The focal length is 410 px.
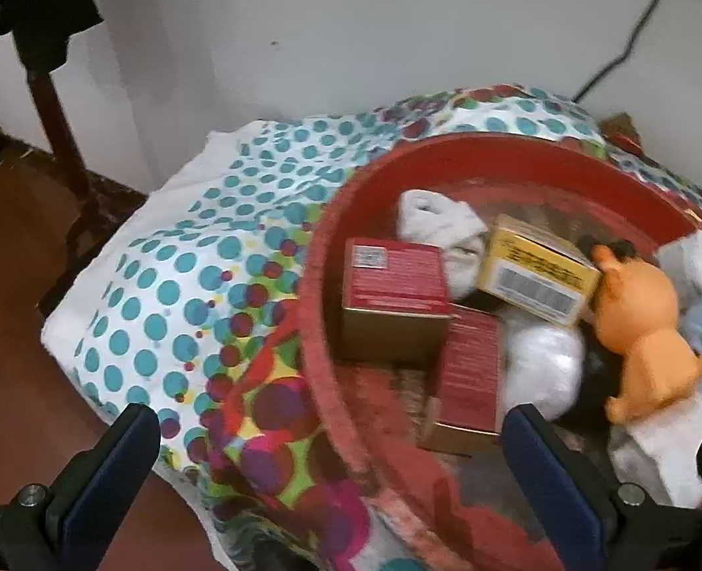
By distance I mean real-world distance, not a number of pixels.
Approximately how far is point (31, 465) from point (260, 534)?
31.47 inches

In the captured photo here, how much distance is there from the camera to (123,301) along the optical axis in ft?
1.167

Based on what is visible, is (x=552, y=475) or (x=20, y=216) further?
(x=20, y=216)

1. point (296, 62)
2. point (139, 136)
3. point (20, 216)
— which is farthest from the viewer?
point (20, 216)

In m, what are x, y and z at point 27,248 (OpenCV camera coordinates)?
(-1.124, -0.135, 1.090)

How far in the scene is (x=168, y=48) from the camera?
65.2cm

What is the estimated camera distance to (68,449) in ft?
2.333

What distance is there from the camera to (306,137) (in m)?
0.567

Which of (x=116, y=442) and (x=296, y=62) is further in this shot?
(x=296, y=62)

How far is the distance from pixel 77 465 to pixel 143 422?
2.5cm

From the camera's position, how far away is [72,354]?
34.6 cm

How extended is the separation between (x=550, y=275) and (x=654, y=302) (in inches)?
2.16

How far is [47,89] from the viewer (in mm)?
589

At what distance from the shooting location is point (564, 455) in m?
0.080

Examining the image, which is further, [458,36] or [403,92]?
[403,92]

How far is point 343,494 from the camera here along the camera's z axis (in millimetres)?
157

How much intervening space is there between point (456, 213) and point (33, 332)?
1.175 m

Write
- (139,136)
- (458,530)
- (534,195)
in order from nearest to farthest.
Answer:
(458,530) < (534,195) < (139,136)

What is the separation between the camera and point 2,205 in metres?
1.252

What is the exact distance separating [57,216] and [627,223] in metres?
1.589

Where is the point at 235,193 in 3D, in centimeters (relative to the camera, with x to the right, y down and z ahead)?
(-15.5, -12.4, 52.3)

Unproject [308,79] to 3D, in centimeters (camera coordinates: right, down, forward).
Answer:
(-6.3, -32.0, 57.6)

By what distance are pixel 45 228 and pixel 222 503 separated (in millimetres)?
1424
